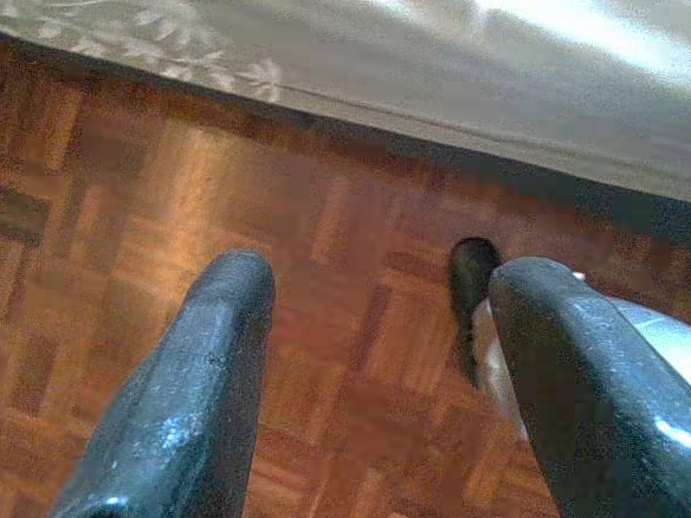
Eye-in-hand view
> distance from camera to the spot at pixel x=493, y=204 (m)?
0.640 m
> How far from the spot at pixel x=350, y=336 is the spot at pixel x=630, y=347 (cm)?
62.7 cm
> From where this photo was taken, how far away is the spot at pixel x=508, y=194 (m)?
0.636 m
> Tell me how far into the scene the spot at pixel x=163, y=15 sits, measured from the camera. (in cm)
34.1 cm
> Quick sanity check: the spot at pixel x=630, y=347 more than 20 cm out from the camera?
No
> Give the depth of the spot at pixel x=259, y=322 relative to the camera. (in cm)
8.6 cm
